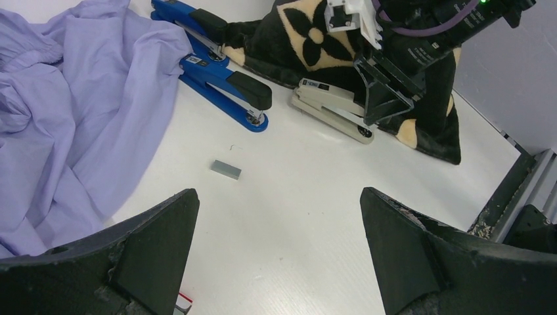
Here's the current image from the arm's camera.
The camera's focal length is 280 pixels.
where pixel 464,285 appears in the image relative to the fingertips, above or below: below
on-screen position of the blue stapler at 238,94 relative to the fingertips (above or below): above
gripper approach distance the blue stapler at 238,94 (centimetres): 22.8
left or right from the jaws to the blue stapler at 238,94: left
